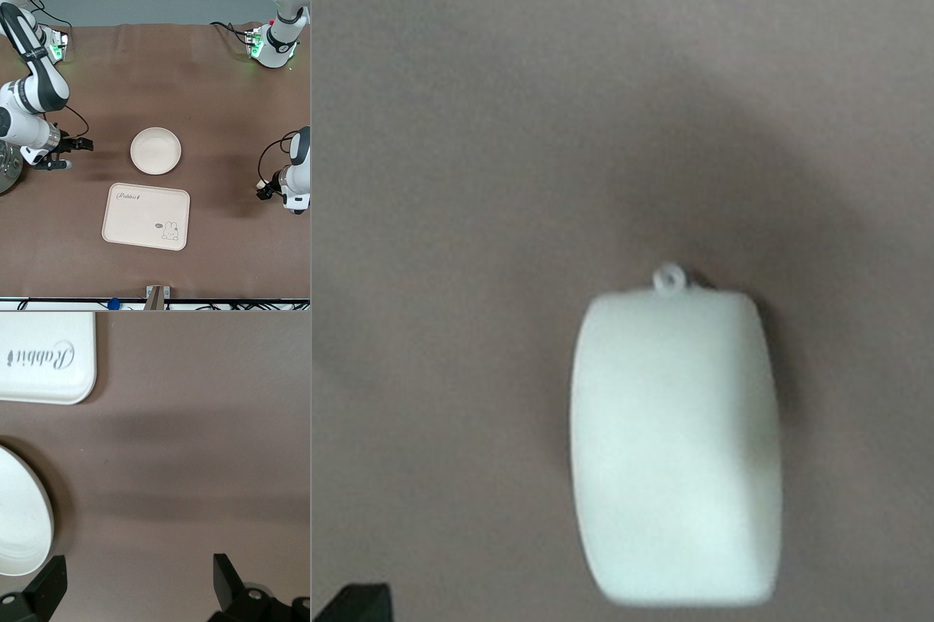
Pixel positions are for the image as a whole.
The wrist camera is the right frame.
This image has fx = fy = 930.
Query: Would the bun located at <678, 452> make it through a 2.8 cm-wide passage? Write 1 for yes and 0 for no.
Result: 0
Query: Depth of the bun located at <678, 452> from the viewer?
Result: The camera is 16.8 cm from the bun located at <678, 452>.
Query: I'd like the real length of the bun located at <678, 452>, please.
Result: I'd say 6.7 cm.
